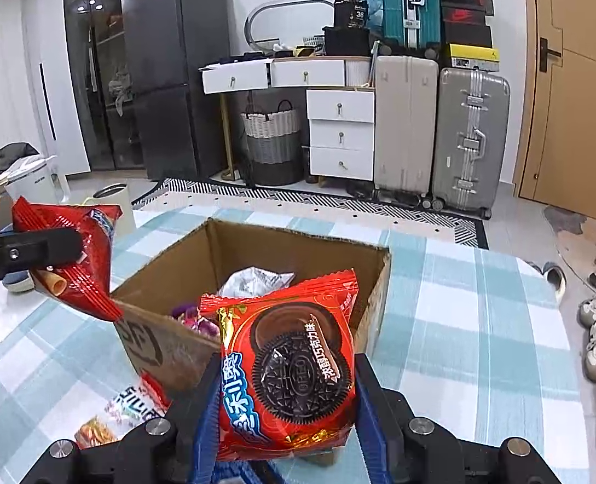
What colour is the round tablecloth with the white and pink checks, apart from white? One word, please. Blue
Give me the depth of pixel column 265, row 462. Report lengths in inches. The z-distance from the camera to pixel column 265, row 462 is 8.8 inches.
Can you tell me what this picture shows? A robot gripper holds a red snack packet in front of an open cardboard box on a checked tablecloth, with suitcases, white drawers and a dark fridge in the room behind.
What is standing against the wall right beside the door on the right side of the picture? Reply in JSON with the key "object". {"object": "silver suitcase"}
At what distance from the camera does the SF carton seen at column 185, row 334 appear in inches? The SF carton seen at column 185, row 334 sits 8.9 inches from the camera.
